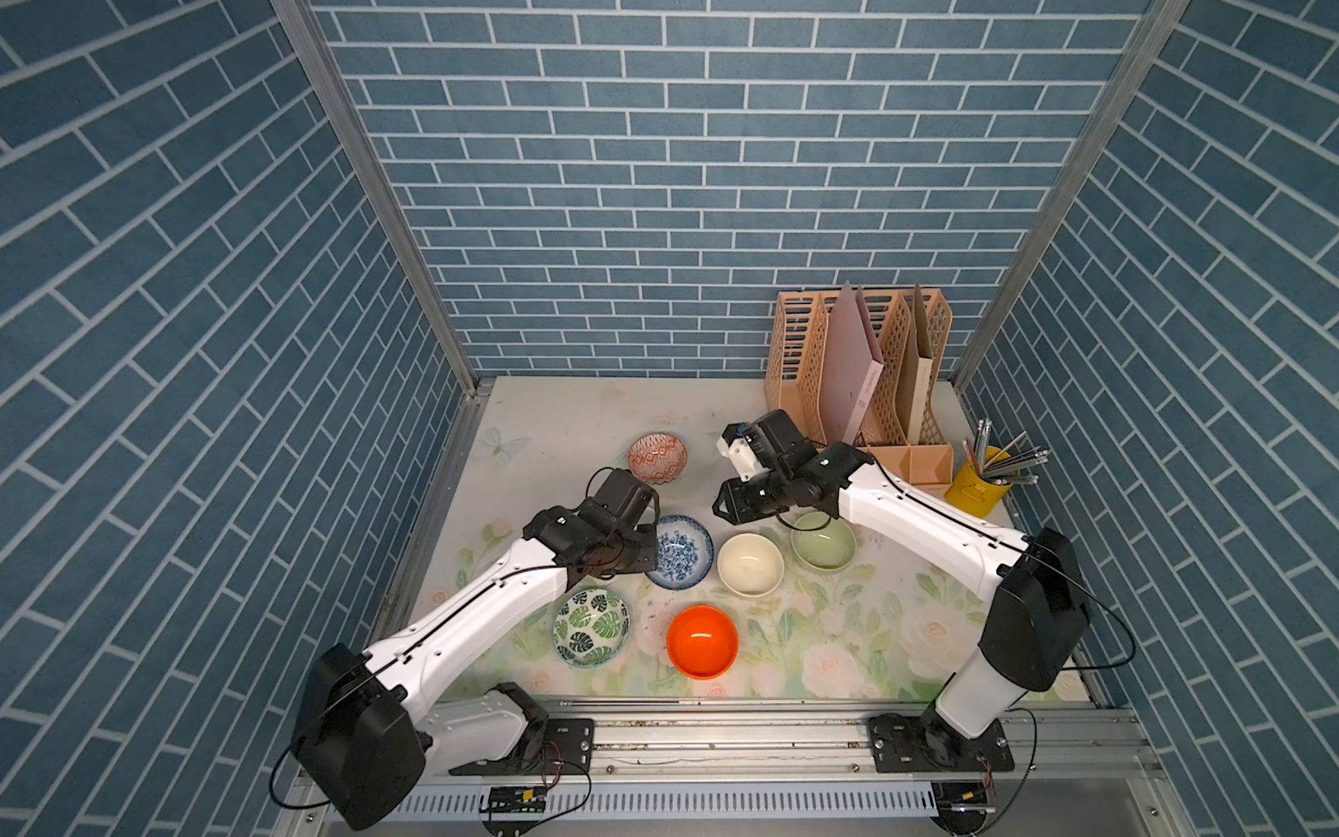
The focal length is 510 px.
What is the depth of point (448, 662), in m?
0.440
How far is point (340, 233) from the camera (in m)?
0.820
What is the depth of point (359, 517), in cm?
86.1
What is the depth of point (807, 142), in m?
0.856
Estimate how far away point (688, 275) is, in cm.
104.4
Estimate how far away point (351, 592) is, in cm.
84.3
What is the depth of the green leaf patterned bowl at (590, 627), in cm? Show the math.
Endpoints: (551, 627), (630, 627)
Actual size ≈ 12.7 cm
Apparent size = 630 − 551 = 79 px
Distance = focal length × actual size / apparent size = 510 × 12.7 / 79 = 82.0 cm
